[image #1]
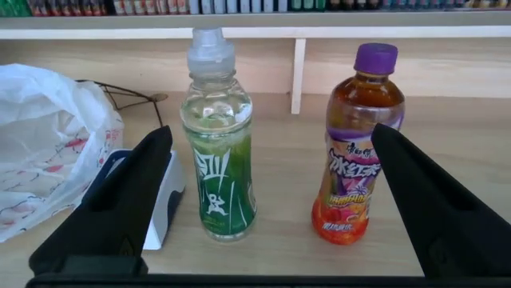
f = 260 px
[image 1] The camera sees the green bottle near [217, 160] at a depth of 24.1cm.
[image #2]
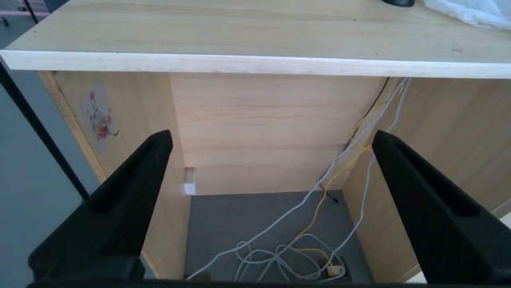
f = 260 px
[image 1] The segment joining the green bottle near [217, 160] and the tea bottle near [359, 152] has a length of 12.4cm.
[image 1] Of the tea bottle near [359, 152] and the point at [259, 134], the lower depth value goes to the tea bottle near [359, 152].
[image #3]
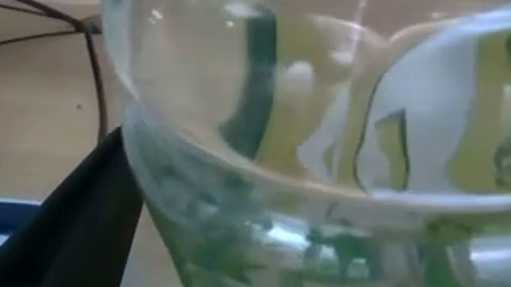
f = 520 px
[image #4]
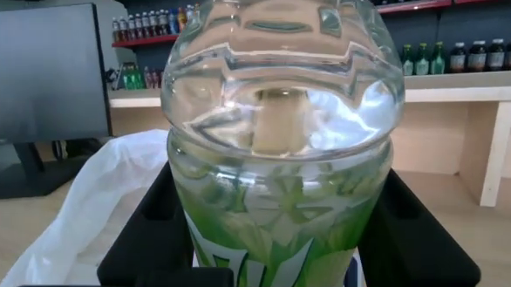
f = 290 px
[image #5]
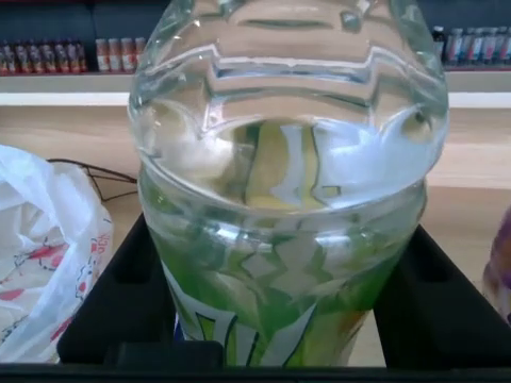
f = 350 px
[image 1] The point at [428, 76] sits 57.1cm from the camera.
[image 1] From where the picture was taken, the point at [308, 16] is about 54.7cm away.
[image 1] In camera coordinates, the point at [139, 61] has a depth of 64.9cm.
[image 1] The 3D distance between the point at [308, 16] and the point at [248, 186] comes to 42.6cm.
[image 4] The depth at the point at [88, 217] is 41.4cm.
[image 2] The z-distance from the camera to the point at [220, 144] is 101.5cm.
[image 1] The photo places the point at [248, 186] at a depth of 28.3cm.
